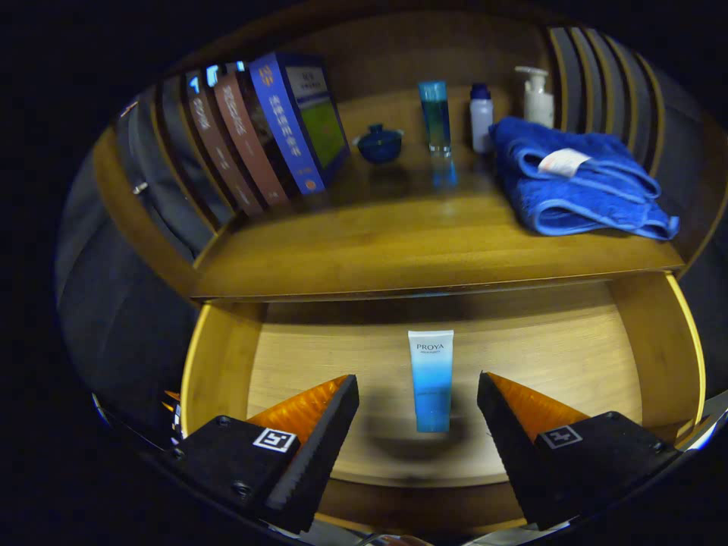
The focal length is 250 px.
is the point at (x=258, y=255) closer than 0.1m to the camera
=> No.
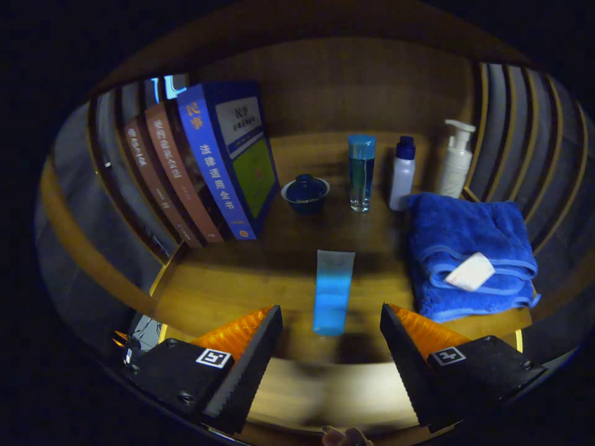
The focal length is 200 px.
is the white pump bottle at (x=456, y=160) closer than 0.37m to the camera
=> Yes.
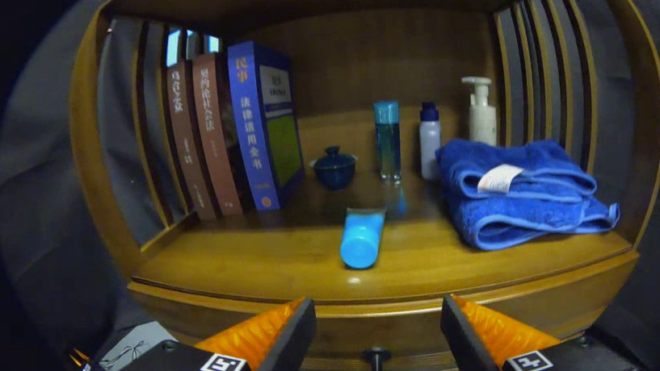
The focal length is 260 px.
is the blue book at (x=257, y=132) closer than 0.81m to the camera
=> Yes.
